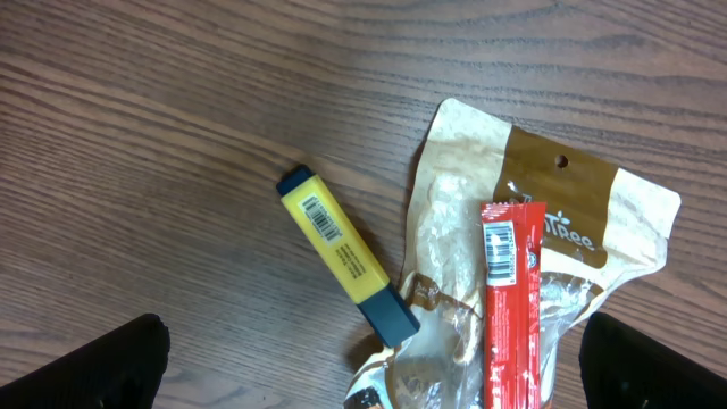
> If the arm must grab whichever item is horizontally nearer the right edge of the image, which does it take, the yellow highlighter at <311, 205> or the snack pouch at <489, 163>? Answer in JSON.
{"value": "the snack pouch"}
> If the frame were rotated by one half-turn, where would the yellow highlighter at <311, 205> sit relative to the snack pouch at <489, 163>, left or right? Answer in JSON.
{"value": "right"}
